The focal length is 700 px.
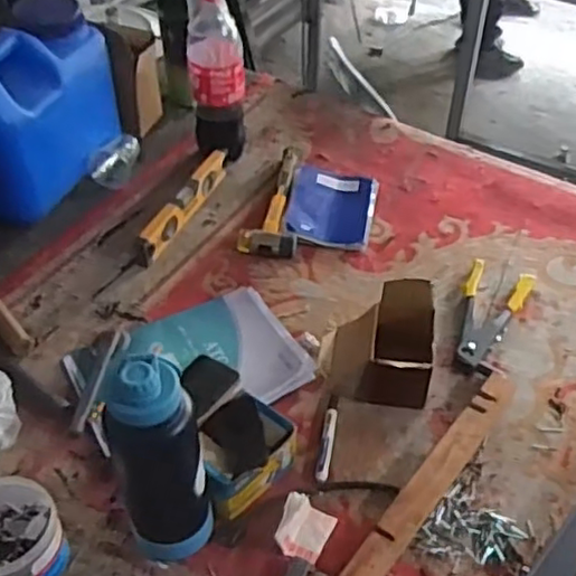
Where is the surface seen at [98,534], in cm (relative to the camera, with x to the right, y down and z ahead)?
(-22.7, 29.9, 83.4)

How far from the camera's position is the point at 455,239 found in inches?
49.35

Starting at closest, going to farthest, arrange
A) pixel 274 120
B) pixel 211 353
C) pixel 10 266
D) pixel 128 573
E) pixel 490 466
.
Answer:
pixel 128 573, pixel 490 466, pixel 211 353, pixel 10 266, pixel 274 120

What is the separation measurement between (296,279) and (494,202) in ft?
1.38

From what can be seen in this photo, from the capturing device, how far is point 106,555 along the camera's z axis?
820 mm

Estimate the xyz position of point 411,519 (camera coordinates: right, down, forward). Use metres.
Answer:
(0.153, 0.288, 0.831)

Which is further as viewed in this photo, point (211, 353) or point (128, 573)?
point (211, 353)

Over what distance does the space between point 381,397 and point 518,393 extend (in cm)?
20.2

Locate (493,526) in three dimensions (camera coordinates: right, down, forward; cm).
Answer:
(26.2, 30.3, 83.9)

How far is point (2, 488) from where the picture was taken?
0.81m

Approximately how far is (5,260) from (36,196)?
0.12 meters

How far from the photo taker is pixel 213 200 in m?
1.31

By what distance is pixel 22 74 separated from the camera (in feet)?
3.83

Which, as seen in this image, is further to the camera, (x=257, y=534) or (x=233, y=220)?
(x=233, y=220)

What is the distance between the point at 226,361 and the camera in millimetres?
1045

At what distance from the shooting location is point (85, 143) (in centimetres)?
132.2

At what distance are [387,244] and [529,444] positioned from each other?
44.9 cm

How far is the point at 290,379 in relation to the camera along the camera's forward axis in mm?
1000

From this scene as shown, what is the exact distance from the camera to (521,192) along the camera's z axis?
131.1 cm

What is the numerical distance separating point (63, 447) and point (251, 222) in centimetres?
51.4

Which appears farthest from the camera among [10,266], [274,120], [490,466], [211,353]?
[274,120]

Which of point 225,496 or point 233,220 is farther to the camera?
point 233,220

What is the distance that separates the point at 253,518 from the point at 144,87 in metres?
0.92
